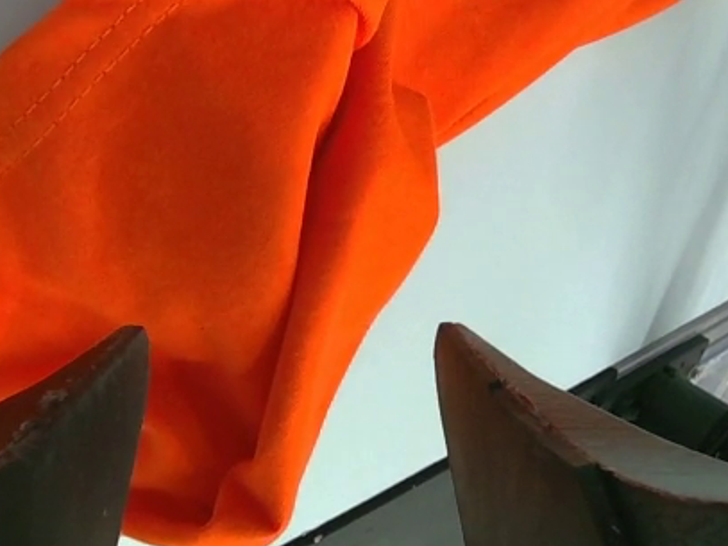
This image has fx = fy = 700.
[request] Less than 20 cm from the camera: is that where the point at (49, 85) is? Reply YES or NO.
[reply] YES
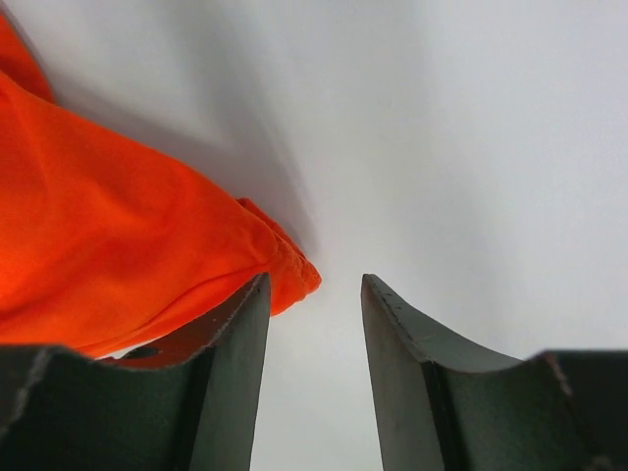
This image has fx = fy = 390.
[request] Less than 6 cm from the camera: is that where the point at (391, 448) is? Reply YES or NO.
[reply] NO
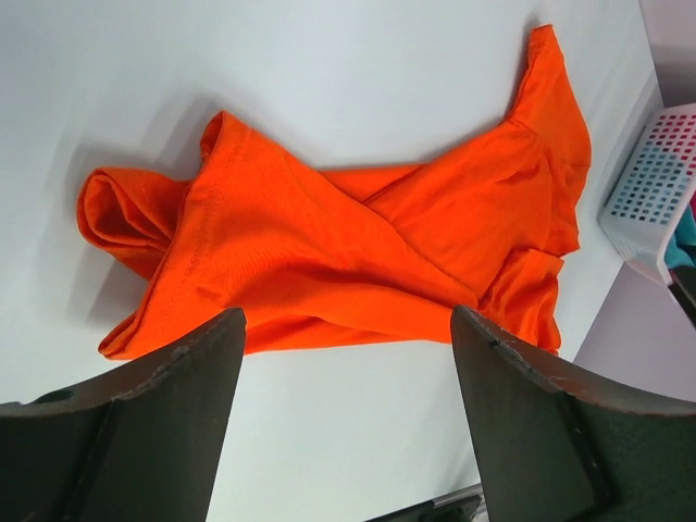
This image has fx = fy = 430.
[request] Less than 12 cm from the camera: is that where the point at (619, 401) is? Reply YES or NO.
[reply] YES
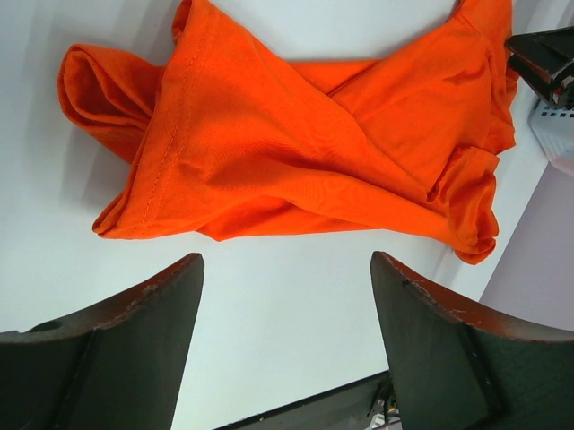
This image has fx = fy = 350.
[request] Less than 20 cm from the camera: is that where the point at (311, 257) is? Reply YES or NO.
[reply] NO
